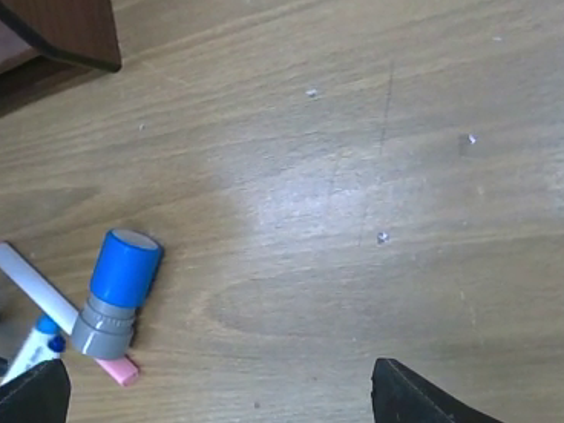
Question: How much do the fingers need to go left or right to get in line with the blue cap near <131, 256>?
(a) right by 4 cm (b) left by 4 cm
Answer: b

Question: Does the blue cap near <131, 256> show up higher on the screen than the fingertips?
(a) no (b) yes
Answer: b

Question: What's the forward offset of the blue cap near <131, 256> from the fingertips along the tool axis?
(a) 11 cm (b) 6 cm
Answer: a

